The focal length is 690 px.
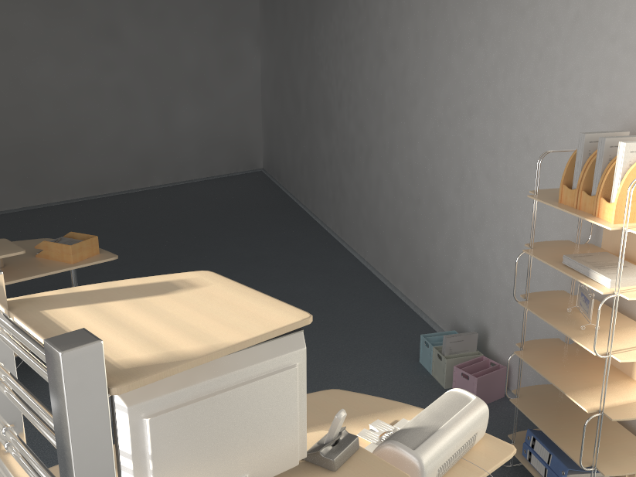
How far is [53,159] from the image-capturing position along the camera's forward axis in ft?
27.8

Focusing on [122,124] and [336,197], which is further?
[122,124]

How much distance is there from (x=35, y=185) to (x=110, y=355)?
7.77 meters

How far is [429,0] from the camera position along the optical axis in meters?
4.68

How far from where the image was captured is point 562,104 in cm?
337

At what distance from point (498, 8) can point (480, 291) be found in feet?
5.55

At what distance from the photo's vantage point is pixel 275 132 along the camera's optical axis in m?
9.68

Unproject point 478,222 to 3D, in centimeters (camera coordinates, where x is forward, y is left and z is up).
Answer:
(427, -100, 10)

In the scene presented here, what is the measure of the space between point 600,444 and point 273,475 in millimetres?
1752

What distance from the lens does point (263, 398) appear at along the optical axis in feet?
5.59

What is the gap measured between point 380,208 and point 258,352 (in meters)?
4.28

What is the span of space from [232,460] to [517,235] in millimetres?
2606

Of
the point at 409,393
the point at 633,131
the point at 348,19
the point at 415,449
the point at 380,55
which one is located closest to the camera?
the point at 415,449

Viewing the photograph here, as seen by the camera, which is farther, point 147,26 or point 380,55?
point 147,26

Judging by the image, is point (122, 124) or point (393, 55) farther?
point (122, 124)

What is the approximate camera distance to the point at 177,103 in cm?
948

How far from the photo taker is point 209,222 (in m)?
7.78

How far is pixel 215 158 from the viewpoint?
398 inches

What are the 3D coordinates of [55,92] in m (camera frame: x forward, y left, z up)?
(8.30, 3.19, 1.78)

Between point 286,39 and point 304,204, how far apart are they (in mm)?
2128

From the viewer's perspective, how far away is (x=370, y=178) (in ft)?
19.9

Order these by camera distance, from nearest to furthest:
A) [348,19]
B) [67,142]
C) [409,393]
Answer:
1. [409,393]
2. [348,19]
3. [67,142]

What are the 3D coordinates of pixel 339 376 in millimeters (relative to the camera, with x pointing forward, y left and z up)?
(4279, -135, -862)
